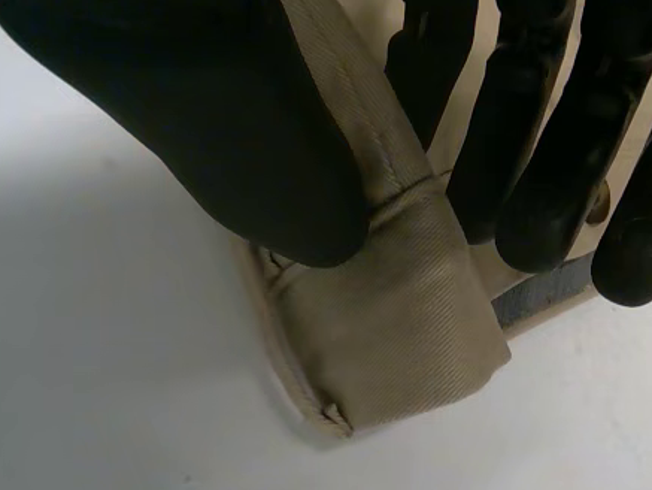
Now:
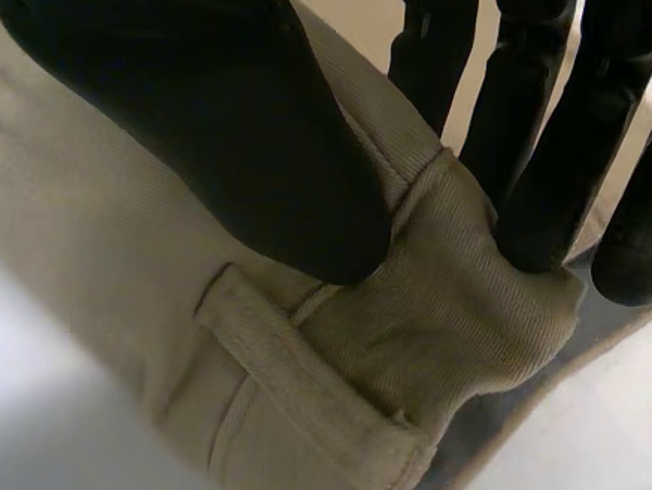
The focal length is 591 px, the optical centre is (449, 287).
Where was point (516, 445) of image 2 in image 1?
[587, 313]
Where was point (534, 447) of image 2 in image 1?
[601, 320]
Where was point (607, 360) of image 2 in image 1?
out of view
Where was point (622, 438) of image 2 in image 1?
out of view
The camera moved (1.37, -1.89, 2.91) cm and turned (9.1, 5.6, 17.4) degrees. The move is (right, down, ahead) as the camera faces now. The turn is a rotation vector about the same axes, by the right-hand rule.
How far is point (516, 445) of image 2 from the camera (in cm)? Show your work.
Same point in image 1: (587, 313)
Lens distortion: small
Without the rotation = (587, 313) rotated by (-9.1, -5.6, -17.4) degrees = (545, 372)
Parallax in y = 372 - 445 = -73 px
Pixels from centre = 372 - 287 = 85 px
Depth = (focal length × move down - pixels from centre × move ahead) / parallax = (591 × (-1.89) - 85 × 2.91) / (-73) = (-1116.99 - 247.35) / (-73) = -1364.34 / (-73) = 18.7 cm
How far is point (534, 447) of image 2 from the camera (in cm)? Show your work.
Same point in image 1: (601, 320)
Lens distortion: small
Without the rotation = (601, 320) rotated by (-9.1, -5.6, -17.4) degrees = (560, 374)
Parallax in y = 374 - 447 = -73 px
Pixels from centre = 374 - 287 = 87 px
Depth = (focal length × move down - pixels from centre × move ahead) / parallax = (591 × (-1.89) - 87 × 2.91) / (-73) = (-1116.99 - 253.17) / (-73) = -1370.16 / (-73) = 18.8 cm
